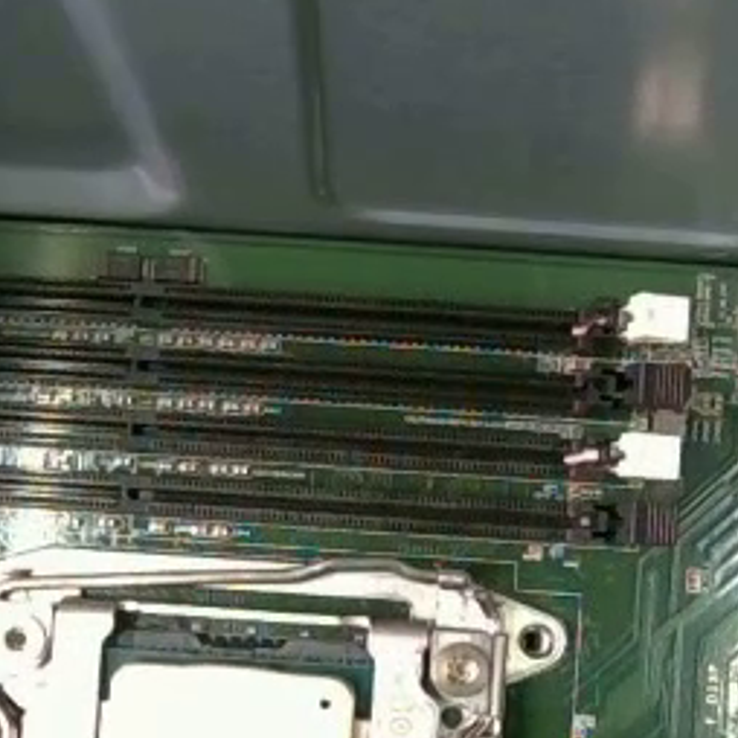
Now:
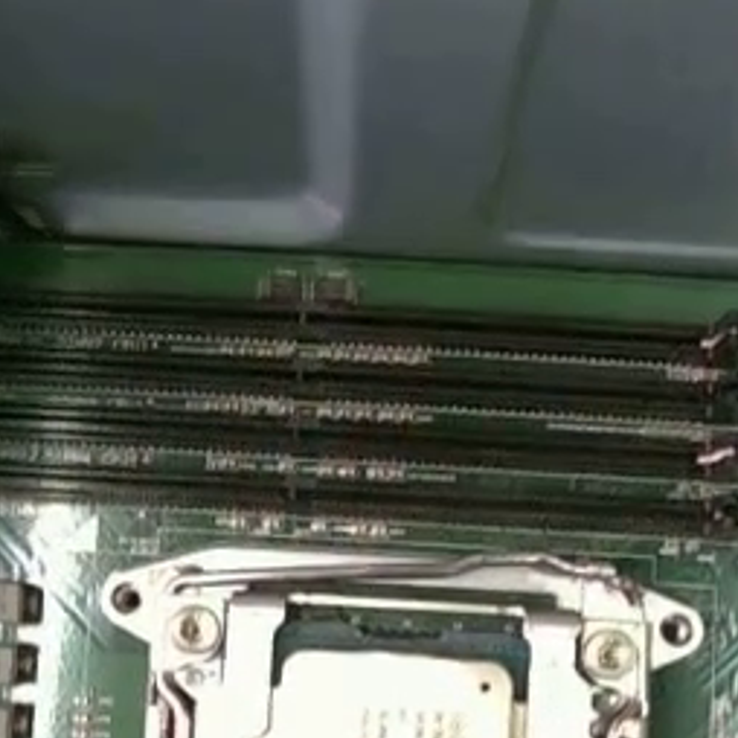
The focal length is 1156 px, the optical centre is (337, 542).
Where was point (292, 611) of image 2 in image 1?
[123, 620]
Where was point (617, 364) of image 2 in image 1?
[481, 352]
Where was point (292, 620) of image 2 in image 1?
[123, 629]
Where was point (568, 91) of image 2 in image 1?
[368, 72]
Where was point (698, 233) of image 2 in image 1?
[565, 212]
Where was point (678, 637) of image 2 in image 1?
[539, 649]
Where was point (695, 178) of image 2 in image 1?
[542, 160]
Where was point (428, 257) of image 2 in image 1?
[281, 231]
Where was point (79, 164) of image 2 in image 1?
out of view
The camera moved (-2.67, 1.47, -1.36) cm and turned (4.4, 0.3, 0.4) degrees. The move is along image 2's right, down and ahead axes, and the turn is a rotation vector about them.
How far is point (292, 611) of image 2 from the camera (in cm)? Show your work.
Same point in image 1: (123, 620)
Lens distortion: small
With the camera's turn undone = (123, 620) rotated by (-4.4, -0.3, -0.4) degrees = (116, 711)
Shift in x = 116 - 292 = -176 px
Pixels from centre = 116 - 337 = -221 px
Depth = (focal length × move right - pixels from centre × move ahead) / shift = (1156 × (-2.67) - (-221) × (-1.36)) / (-176) = (-3086.52 - 300.56) / (-176) = -3387.08 / (-176) = 19.2 cm
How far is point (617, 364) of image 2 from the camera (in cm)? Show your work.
Same point in image 1: (481, 352)
Lens distortion: small
With the camera's turn undone = (481, 352) rotated by (-4.4, -0.3, -0.4) degrees = (472, 441)
Shift in x = 472 - 617 = -145 px
Pixels from centre = 472 - 337 = 135 px
Depth = (focal length × move right - pixels from centre × move ahead) / shift = (1156 × (-2.67) - 135 × (-1.36)) / (-145) = (-3086.52 - (-183.6)) / (-145) = -2902.92 / (-145) = 20.0 cm
